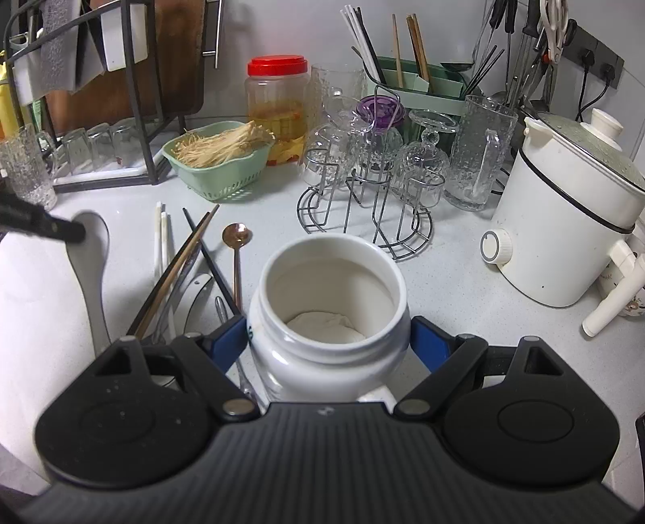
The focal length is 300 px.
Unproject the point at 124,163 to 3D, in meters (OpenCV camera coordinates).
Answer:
(-0.343, -0.143, 0.404)

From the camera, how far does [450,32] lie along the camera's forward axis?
0.376m

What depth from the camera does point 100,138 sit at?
38.1cm

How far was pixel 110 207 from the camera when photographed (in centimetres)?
35.6

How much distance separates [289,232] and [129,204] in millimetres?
252

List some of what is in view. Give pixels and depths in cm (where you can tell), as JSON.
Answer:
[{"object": "white electric pot", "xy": [564, 217], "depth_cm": 21.1}, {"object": "green utensil holder", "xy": [419, 82], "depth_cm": 37.4}, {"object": "tall glass mug", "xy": [480, 157]}, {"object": "open white jar", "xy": [329, 298]}, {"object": "red-lidded jar", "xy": [278, 109], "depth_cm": 40.3}, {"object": "copper spoon", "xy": [237, 242], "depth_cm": 31.5}]

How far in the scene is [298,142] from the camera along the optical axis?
0.451 meters

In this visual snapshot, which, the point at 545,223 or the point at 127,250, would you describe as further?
the point at 127,250

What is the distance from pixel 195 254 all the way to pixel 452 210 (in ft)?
1.112

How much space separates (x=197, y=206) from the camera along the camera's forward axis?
14.34 inches

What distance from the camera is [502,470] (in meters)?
0.033

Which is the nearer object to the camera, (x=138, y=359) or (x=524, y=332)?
(x=138, y=359)

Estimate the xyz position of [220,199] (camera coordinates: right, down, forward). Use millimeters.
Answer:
(-143, -65, 376)

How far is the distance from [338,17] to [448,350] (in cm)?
49.4

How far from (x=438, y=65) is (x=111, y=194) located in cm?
59.1

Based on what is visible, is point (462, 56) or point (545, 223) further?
point (462, 56)

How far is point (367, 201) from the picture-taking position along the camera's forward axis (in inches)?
15.24

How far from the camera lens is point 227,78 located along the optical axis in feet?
1.458
